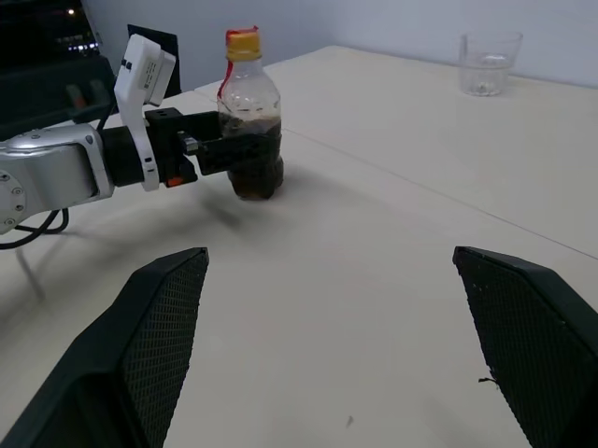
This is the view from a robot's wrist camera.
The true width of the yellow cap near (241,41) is 2.6 centimetres.
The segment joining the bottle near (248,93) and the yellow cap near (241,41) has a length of 4.0 centimetres.
